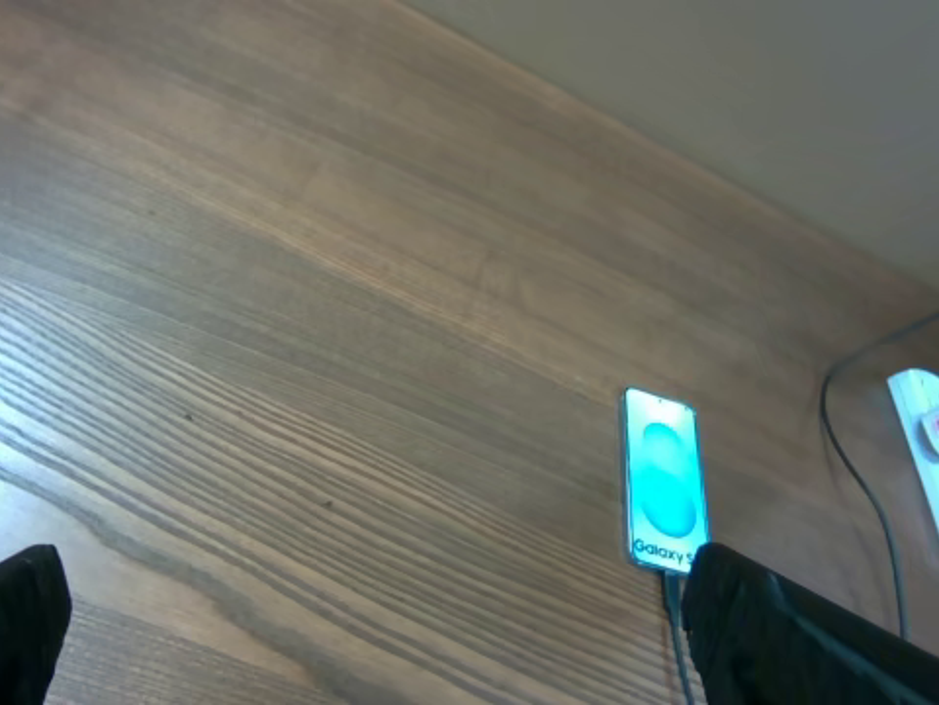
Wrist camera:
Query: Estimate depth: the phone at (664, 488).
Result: 48.9 centimeters.
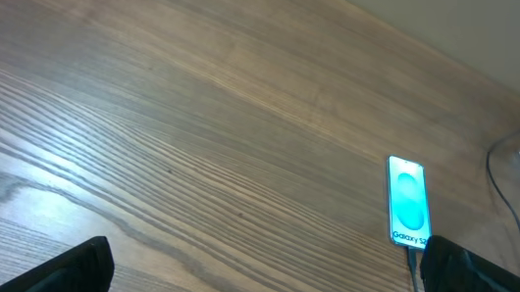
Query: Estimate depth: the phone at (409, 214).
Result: 48.5 centimeters.
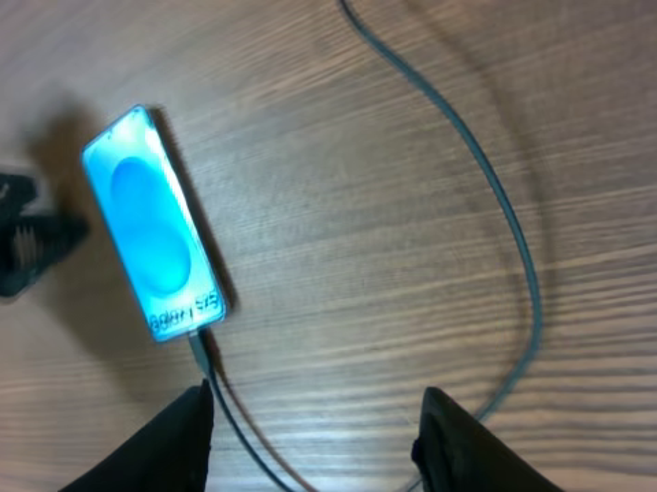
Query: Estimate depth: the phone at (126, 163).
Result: 28.8 centimeters.
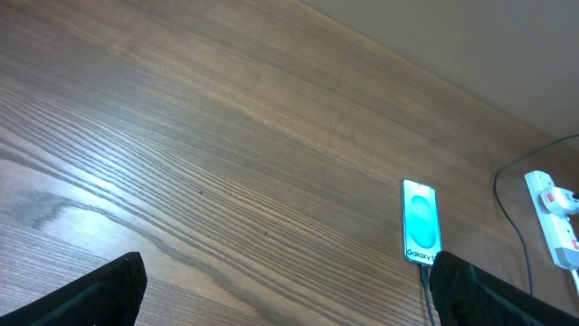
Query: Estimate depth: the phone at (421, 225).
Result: 48.8 centimeters.
